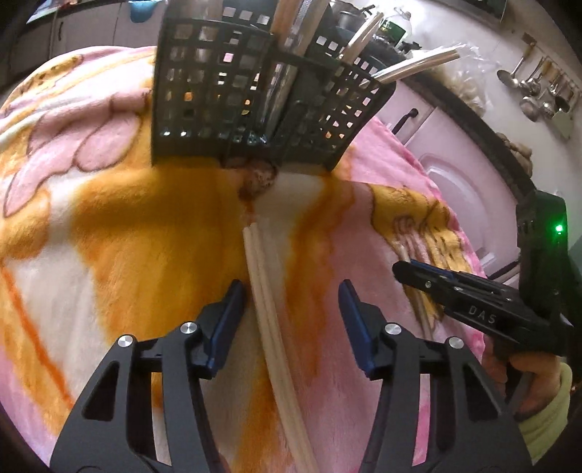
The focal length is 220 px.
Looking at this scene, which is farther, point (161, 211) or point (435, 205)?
point (435, 205)

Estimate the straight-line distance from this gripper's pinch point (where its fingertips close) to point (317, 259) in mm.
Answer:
31

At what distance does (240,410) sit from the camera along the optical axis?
3.11 inches

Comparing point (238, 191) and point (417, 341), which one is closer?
point (417, 341)

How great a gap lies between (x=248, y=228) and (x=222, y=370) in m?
0.08

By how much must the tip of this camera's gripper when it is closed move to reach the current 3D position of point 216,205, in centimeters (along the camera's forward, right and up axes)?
(0.2, -4.6, 5.1)

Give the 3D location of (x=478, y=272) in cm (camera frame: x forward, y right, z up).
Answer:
(27.7, 32.0, -6.9)

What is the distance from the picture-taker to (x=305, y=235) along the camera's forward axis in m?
0.15

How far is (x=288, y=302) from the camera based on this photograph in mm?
123

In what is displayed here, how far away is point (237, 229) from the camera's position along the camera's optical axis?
0.13 m

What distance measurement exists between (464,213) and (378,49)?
45.7cm

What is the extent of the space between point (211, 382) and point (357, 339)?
0.227ft

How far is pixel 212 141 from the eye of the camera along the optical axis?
0.15 m

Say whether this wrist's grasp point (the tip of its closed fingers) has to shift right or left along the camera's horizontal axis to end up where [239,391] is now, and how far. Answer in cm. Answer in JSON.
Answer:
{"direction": "left", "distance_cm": 2.4}

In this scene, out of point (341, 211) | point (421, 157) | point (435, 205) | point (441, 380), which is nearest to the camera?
point (441, 380)

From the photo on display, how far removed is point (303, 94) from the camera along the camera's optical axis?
139 mm

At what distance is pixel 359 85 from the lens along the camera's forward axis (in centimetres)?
14.0

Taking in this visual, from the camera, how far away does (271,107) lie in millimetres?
143

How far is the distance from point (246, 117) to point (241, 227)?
0.08 m

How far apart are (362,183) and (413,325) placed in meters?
0.13

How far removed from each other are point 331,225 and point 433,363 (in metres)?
0.13

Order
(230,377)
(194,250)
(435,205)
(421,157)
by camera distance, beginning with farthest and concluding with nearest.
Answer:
(421,157) → (435,205) → (194,250) → (230,377)

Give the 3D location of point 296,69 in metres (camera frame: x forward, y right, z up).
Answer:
(0.118, 0.004, 0.105)

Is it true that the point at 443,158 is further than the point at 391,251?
Yes

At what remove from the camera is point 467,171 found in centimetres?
34.0

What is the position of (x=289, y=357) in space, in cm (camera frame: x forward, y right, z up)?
(10.4, -0.1, -6.5)

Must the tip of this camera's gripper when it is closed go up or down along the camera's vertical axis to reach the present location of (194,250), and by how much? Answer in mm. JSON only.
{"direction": "up", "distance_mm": 25}
